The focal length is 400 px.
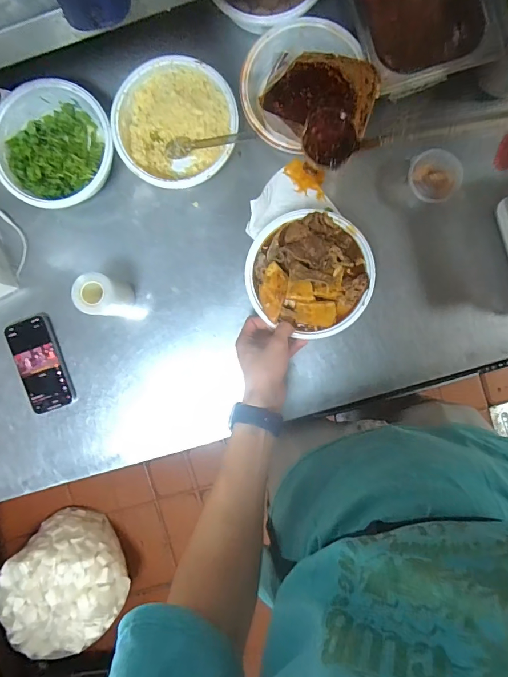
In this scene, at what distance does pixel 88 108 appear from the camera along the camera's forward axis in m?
0.573

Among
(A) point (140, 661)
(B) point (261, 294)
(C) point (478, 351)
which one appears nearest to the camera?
(A) point (140, 661)

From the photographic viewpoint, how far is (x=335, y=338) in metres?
0.605

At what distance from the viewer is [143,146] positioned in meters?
0.574

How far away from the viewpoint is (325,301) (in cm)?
53.5

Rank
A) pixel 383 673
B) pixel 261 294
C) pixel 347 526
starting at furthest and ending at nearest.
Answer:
pixel 261 294
pixel 347 526
pixel 383 673

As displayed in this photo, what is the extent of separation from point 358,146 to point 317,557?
0.376 meters

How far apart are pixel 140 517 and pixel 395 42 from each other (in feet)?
5.112

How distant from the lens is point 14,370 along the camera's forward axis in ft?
2.067

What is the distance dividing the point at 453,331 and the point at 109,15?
0.563 metres

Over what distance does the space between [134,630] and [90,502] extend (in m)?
1.366

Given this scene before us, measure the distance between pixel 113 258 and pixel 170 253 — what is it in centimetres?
9.0

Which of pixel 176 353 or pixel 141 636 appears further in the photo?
pixel 176 353

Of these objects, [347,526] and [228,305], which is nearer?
[347,526]

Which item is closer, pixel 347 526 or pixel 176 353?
pixel 347 526

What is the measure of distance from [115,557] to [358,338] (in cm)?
124.6

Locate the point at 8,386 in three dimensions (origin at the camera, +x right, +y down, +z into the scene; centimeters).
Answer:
(-39.0, 7.6, 63.8)

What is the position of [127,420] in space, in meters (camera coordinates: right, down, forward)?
(-0.199, 0.129, 0.631)

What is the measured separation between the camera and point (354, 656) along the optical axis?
0.756ft

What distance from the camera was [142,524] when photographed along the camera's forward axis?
58.90 inches

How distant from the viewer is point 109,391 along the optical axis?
0.628 m

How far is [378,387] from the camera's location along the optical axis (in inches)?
23.87

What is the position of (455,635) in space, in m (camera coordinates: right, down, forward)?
(0.113, 0.167, 0.227)
